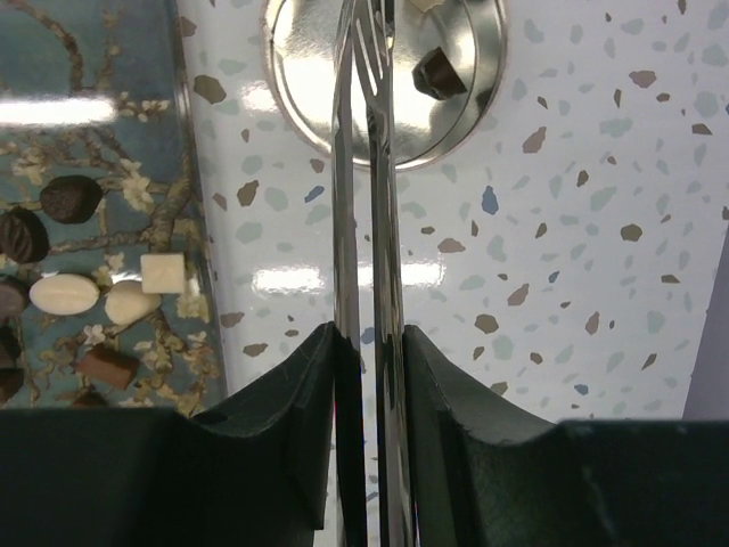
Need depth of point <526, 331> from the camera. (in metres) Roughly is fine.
0.37 m
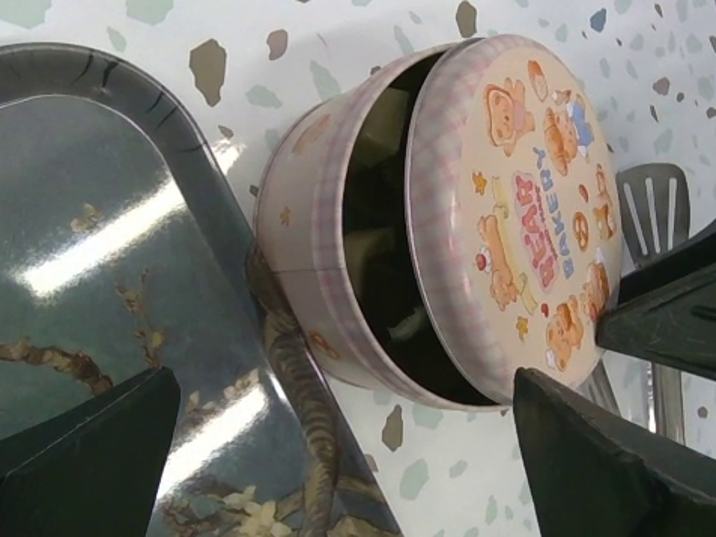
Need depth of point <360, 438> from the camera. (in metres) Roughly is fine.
0.26 m
